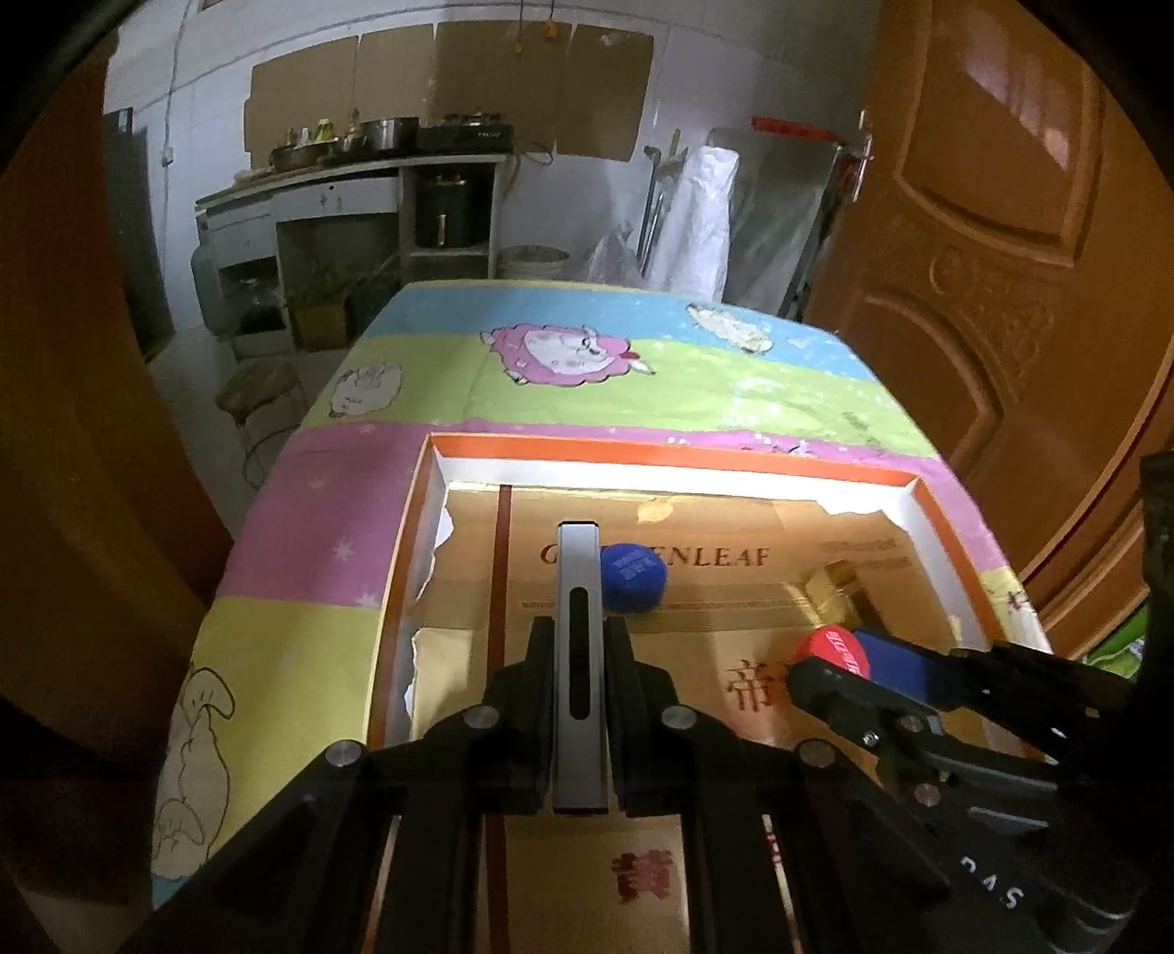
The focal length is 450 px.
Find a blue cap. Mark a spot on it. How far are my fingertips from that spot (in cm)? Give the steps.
Where the fingertips would meet: pixel (581, 630), depth ≈ 13.1 cm
Blue cap: pixel (633, 574), depth ≈ 17.8 cm
Forward = object depth - fingertip depth = 17.8 - 13.1 = 4.7 cm
Right of the fingertips ≈ 2.1 cm
Down from the fingertips ≈ -1.0 cm
Total distance = √(forward² + right² + down²) = √(4.7² + 2.1² + (-1.0)²) = 5.2 cm
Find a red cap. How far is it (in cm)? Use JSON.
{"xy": [833, 643], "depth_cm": 13.3}
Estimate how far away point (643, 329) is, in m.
0.383
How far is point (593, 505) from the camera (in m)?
0.222
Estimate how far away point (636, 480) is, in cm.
22.6
